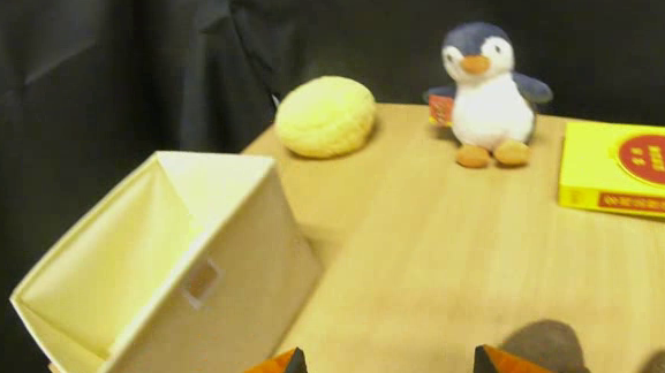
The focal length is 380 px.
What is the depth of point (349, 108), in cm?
56.6
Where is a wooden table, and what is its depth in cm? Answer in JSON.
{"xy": [431, 267], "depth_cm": 40.9}
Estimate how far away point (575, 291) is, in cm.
34.6
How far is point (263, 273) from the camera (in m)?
0.314
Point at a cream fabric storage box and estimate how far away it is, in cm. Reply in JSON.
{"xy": [178, 279], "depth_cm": 22.1}
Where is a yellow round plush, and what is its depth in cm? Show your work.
Position in the image: (325, 116)
Edge pixels: (277, 118), (377, 118)
Size in pixels = 377 - 277 = 100 px
True size ≈ 16.0 cm
Depth = focal length · true size / size in pixels = 380 · 16.0 / 100 = 60.8 cm
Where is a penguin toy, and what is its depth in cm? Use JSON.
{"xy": [489, 97], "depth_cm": 49.8}
